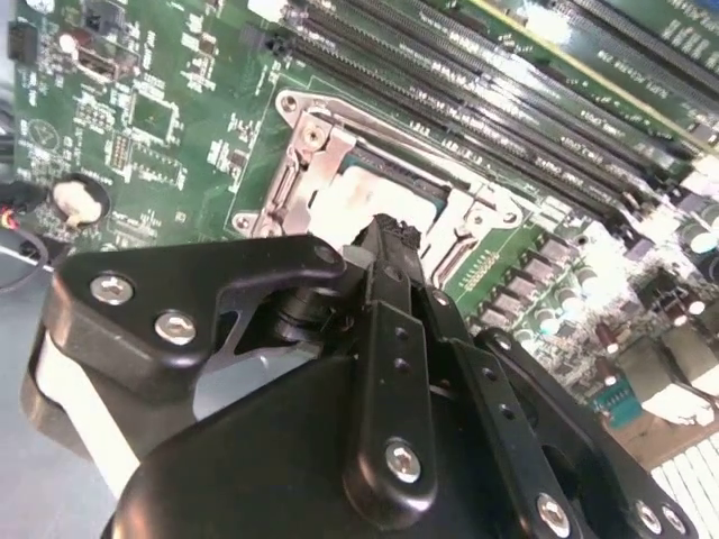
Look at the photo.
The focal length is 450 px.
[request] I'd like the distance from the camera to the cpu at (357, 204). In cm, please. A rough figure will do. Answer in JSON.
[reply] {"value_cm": 17}
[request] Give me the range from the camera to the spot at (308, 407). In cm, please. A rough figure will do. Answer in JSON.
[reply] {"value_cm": 7}
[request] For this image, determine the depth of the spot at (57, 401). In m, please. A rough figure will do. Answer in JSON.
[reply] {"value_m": 0.07}
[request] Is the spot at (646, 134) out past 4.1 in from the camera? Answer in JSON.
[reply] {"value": true}
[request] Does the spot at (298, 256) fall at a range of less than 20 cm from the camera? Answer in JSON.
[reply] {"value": true}
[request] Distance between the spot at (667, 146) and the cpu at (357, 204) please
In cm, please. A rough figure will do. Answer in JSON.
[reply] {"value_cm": 11}
